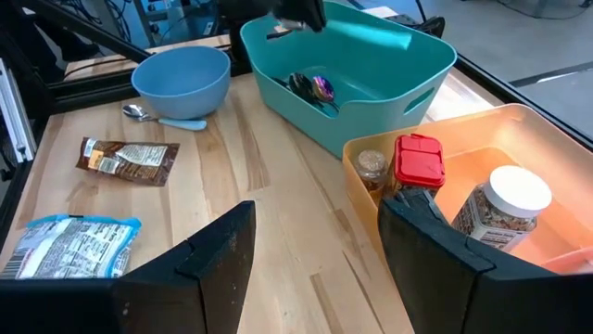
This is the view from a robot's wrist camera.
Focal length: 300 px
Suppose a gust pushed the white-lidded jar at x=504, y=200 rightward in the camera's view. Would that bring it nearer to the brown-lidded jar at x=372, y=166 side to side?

No.

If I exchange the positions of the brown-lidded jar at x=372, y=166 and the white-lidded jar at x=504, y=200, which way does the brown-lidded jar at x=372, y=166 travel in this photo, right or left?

Right.

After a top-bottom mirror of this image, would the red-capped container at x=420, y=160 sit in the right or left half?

Right.

